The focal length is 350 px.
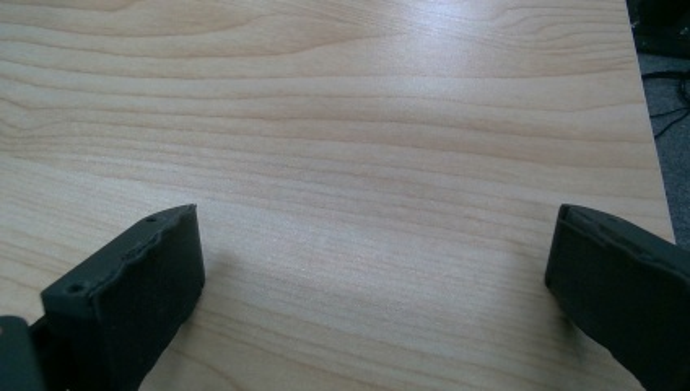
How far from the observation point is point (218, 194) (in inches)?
4.28

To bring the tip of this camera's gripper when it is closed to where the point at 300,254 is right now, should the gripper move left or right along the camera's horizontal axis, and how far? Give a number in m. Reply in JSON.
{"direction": "left", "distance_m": 0.021}

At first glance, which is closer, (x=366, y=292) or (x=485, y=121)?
(x=366, y=292)

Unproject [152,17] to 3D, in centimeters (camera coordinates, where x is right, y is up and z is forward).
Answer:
(-8.0, 7.5, 14.6)

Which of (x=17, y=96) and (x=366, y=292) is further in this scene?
(x=17, y=96)

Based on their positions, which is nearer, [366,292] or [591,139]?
[366,292]

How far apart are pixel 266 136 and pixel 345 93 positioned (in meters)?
0.033

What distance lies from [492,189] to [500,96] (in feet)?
0.127

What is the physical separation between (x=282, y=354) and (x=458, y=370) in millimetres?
44

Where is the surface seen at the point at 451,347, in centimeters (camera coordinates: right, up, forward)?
(2.8, -3.8, 8.9)

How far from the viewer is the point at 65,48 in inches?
5.43

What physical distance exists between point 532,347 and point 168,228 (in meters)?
0.092

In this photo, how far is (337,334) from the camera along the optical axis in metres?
0.091

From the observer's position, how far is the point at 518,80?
130 mm

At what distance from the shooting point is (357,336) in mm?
91

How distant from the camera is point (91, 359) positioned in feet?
0.182

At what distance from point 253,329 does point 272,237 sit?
0.026 metres

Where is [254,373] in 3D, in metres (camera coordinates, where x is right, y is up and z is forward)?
(-0.022, -0.044, 0.087)

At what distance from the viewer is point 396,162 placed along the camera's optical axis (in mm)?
114

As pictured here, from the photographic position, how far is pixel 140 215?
0.346 feet

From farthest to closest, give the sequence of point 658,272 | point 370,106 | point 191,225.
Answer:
point 370,106 → point 191,225 → point 658,272

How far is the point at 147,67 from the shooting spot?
5.24 inches

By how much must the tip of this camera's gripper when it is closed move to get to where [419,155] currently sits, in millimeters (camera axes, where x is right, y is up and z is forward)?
(16, 21, 3)

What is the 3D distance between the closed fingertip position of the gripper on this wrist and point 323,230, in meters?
0.017

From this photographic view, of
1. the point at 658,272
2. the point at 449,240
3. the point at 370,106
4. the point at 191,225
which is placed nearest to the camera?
the point at 658,272

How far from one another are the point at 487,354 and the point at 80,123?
0.147 meters

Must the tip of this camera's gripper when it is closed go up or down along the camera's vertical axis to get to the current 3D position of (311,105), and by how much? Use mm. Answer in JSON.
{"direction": "up", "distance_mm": 40}
